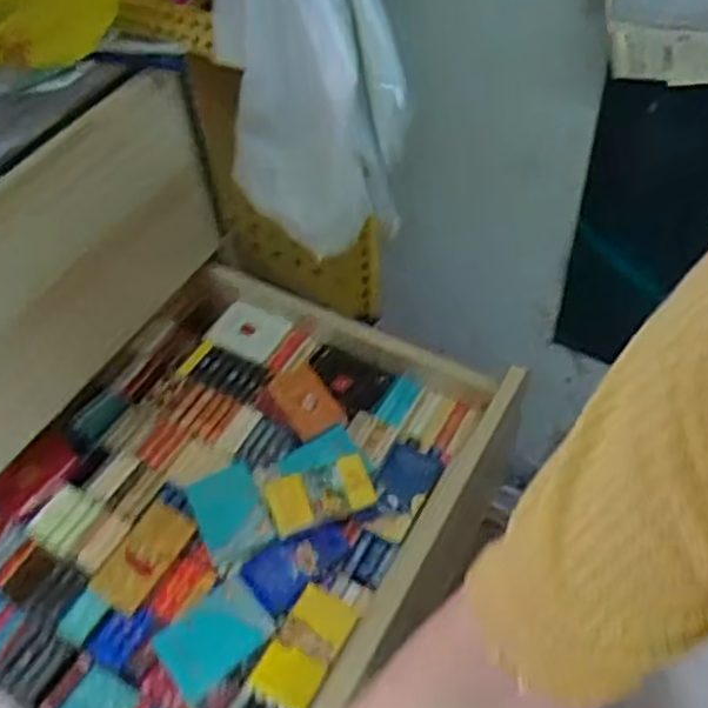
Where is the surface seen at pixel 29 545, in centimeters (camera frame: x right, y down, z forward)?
(-33.0, 19.4, 81.5)

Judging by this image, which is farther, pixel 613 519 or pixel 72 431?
pixel 72 431

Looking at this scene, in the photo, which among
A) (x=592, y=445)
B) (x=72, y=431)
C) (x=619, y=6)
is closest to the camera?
(x=592, y=445)

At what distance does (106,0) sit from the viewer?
70.7 cm

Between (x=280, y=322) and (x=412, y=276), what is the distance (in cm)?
21.6

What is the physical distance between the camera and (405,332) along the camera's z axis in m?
1.15

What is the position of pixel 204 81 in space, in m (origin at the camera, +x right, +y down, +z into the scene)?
(-0.150, -0.272, 0.768)

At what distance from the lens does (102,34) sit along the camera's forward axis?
731mm

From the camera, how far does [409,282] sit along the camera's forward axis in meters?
1.09

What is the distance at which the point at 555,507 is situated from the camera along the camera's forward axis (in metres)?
0.32

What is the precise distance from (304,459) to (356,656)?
0.21m

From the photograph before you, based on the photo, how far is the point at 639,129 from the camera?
774 millimetres

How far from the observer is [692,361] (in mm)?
259

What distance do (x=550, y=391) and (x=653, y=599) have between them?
35.58 inches

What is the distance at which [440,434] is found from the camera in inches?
35.38

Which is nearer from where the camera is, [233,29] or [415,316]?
[233,29]

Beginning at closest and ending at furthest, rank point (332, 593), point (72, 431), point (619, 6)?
point (619, 6)
point (332, 593)
point (72, 431)

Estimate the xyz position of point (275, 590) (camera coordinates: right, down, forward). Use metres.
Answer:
(-0.073, 0.221, 0.750)

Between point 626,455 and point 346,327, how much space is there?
2.138 feet

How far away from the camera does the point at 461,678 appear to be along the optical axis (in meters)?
0.36

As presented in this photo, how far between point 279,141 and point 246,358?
324mm

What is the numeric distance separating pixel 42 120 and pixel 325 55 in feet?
0.96
